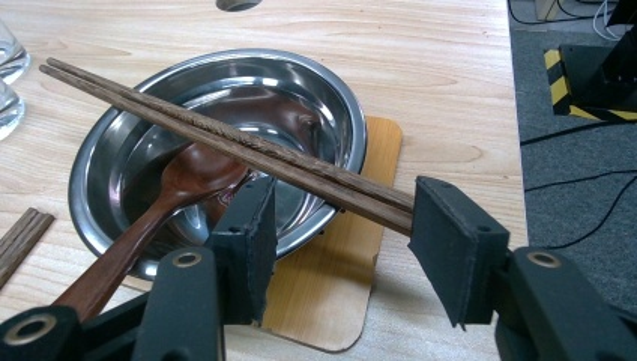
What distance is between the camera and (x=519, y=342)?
0.210 ft

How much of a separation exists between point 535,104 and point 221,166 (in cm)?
115.1

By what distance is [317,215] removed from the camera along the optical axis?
0.410ft

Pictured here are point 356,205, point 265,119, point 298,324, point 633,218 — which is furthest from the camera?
point 633,218

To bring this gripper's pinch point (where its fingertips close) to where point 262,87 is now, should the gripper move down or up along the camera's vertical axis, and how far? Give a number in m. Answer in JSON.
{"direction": "up", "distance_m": 0.061}

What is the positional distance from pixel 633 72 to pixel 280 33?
1.230 m

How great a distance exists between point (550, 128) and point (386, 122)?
100.5 centimetres

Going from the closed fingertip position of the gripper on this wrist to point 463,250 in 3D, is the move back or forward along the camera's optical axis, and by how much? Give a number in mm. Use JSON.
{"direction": "back", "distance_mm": 39}

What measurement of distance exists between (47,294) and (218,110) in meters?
0.132

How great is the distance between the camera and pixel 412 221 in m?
0.102

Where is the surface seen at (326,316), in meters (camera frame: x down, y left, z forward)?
(0.061, -0.004, 0.147)

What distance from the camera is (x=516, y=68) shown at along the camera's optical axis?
3.690ft

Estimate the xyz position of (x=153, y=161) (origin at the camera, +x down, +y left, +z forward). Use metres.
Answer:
(-0.010, 0.090, 0.179)

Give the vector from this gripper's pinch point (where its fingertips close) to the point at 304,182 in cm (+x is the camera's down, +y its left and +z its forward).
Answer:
(-0.6, 1.4, 1.2)

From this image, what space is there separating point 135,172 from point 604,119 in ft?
4.124

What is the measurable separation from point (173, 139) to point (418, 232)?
0.151m

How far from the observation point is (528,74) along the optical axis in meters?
1.105

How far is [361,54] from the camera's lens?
0.259 metres

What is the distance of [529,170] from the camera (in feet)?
2.935

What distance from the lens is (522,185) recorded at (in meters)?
0.181

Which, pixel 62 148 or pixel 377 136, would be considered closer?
pixel 377 136

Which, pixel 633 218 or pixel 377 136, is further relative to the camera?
pixel 633 218

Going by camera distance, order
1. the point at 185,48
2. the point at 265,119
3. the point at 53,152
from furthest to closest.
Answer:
1. the point at 185,48
2. the point at 53,152
3. the point at 265,119

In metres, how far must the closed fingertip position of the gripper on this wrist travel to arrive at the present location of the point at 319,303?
0.064

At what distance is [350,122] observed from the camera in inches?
5.93

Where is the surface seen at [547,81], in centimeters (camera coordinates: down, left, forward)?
(-32.7, -76.5, 107.5)

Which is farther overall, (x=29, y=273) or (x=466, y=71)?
(x=466, y=71)
